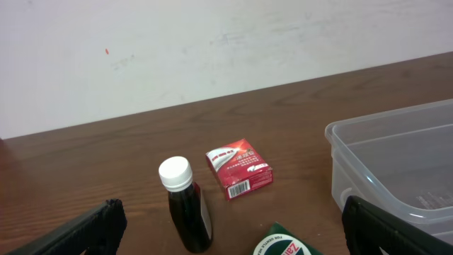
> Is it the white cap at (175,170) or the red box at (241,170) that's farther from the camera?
The red box.
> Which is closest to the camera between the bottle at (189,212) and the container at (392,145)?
The bottle.
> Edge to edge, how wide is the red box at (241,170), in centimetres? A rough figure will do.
7 centimetres.
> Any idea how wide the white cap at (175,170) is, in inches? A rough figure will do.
1 inch.
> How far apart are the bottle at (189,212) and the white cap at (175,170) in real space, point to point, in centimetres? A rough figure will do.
5 centimetres.
